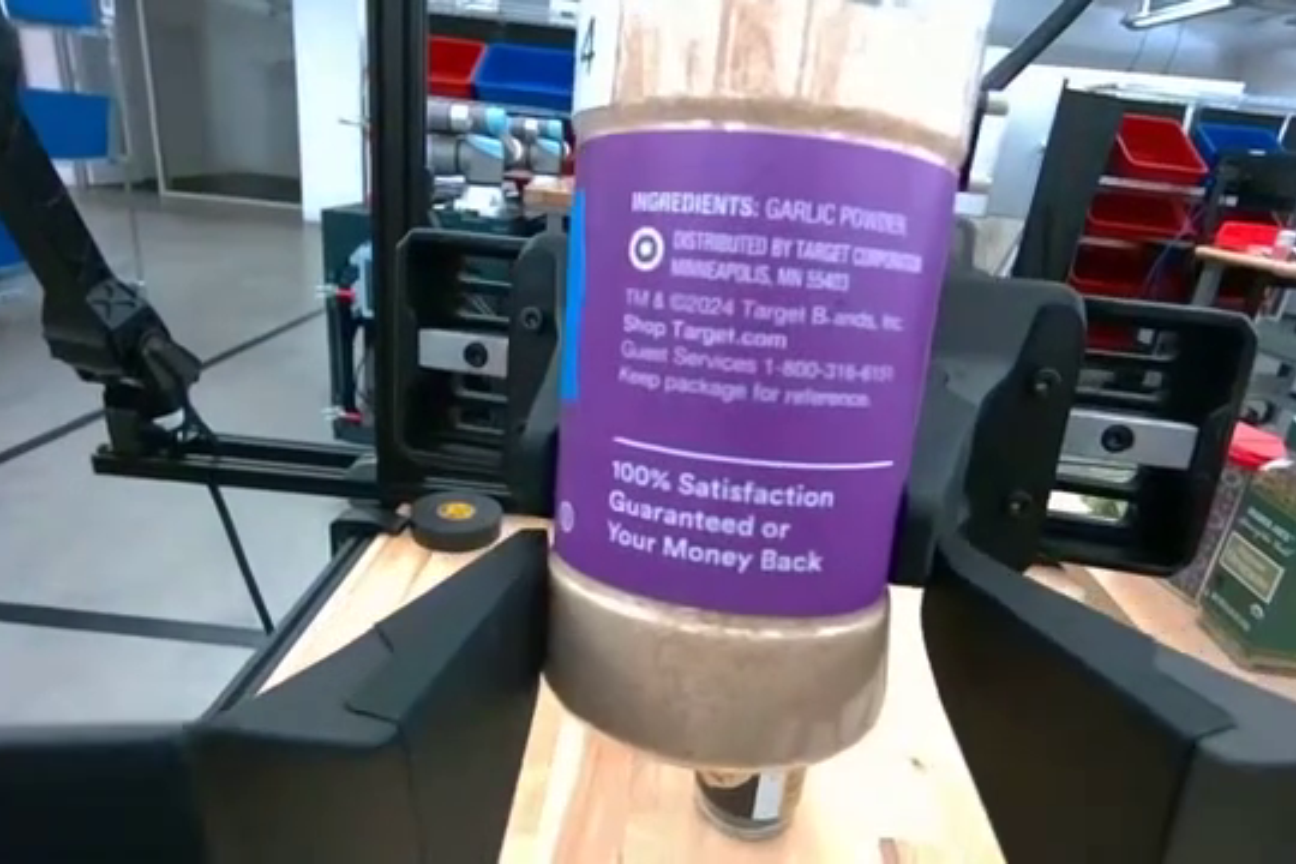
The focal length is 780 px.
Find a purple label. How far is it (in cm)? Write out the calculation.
Pixel: (762, 238)
Edges: (718, 611), (771, 136)
Span in pixels = √((771 - 718)² + (611 - 136)²) = 478 px
True span ≈ 4.9 cm
Depth = focal length × true span / span in pixels = 780 × 4.9 / 478 = 8.0 cm
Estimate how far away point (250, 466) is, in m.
0.720
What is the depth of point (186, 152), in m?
5.849
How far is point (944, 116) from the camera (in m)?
0.080
